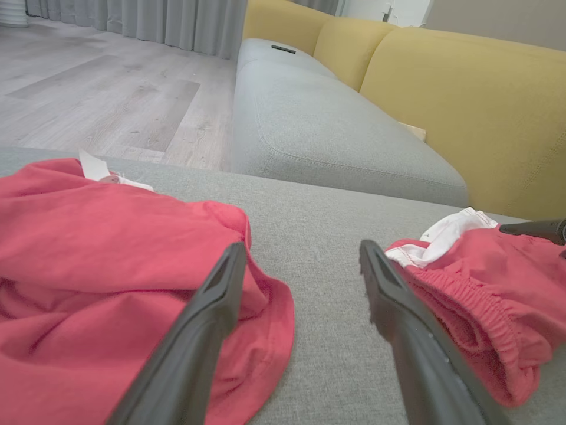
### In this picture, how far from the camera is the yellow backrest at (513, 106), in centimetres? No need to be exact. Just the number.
66

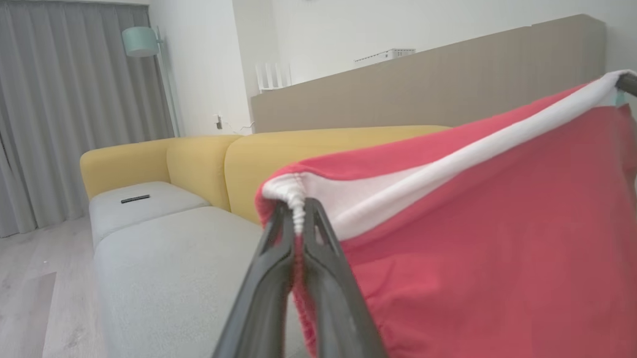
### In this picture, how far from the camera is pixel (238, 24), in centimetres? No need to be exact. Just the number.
169

